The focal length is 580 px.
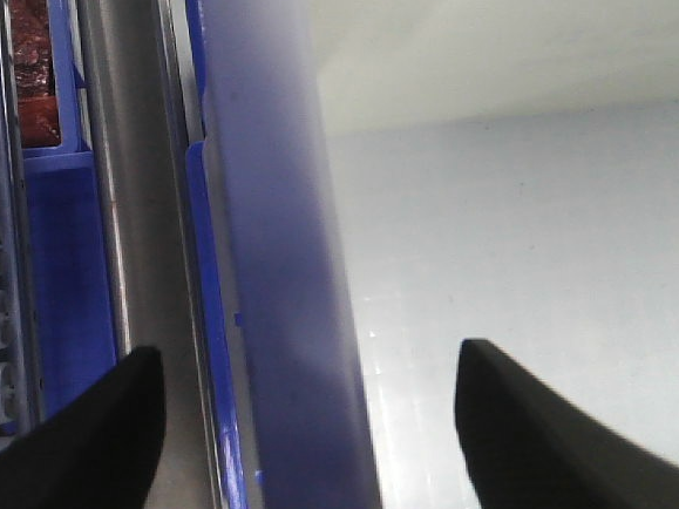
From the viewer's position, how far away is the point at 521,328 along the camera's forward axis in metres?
0.312

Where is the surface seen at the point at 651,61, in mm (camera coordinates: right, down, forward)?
(142, -88, 270)

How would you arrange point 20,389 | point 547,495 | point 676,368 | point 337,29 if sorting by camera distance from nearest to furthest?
1. point 547,495
2. point 337,29
3. point 20,389
4. point 676,368

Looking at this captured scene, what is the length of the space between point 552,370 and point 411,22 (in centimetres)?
20.3

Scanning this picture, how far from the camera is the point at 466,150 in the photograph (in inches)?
12.43

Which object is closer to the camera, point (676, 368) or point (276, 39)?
point (276, 39)

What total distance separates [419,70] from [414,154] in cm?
7.5

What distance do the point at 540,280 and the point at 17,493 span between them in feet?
0.950

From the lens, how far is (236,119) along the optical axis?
90mm

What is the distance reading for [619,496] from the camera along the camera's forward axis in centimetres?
7.0

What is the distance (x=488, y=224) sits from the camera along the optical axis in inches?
12.43

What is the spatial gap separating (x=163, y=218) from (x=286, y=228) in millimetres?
192

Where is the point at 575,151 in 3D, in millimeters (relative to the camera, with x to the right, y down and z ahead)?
(131, -57, 329)

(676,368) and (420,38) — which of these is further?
(676,368)

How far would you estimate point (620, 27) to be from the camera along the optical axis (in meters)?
0.229

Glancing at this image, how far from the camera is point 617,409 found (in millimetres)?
318

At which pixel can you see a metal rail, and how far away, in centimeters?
[128, 216], 26.6 centimeters

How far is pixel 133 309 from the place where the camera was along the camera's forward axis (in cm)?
26.0
